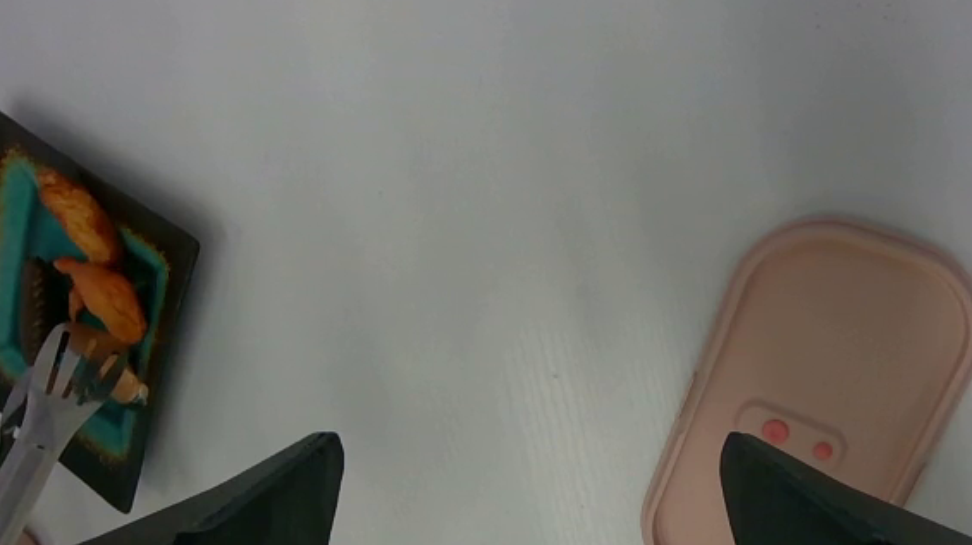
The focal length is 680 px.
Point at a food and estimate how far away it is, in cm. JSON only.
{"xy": [66, 198], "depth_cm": 39.9}
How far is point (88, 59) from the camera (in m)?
0.421
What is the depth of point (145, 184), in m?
0.422
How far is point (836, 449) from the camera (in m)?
0.293
